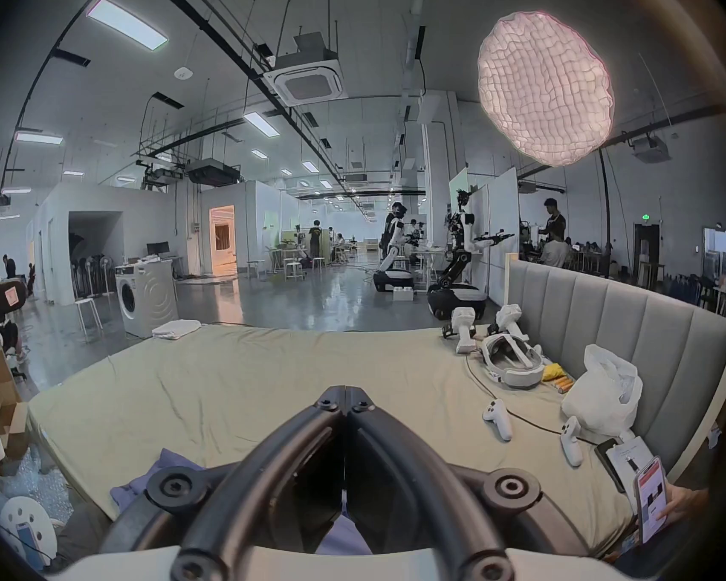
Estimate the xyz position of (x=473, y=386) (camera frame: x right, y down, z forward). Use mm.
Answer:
(364, 313, 704)

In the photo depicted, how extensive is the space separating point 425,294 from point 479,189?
6.558ft

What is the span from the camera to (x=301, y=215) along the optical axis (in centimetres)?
716.8

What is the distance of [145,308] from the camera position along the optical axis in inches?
76.14

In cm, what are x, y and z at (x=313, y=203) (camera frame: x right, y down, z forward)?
(-151.7, -273.8, 715.3)

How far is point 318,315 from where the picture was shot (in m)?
3.217

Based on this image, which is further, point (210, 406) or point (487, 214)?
point (487, 214)

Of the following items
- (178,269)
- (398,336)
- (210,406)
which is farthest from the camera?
(178,269)

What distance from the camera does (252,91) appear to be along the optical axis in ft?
13.746

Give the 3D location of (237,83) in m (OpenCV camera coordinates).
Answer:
(-2.914, -4.941, 3.799)

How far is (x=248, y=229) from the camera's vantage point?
6.634 m

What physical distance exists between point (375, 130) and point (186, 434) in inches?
334.70

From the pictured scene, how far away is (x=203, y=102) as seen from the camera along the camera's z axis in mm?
4109

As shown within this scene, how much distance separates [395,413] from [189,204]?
27.239 ft

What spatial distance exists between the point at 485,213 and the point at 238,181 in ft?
23.175

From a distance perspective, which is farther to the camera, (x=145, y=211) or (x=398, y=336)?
(x=145, y=211)

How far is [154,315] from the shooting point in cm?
205.9

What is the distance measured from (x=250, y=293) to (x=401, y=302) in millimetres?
3041

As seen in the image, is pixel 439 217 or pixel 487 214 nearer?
pixel 487 214

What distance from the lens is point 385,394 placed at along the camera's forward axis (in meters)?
0.706

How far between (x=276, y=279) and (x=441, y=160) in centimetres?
524.7

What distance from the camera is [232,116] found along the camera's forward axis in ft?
15.928

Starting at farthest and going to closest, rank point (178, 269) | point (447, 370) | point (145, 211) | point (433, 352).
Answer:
point (178, 269) > point (145, 211) > point (433, 352) > point (447, 370)
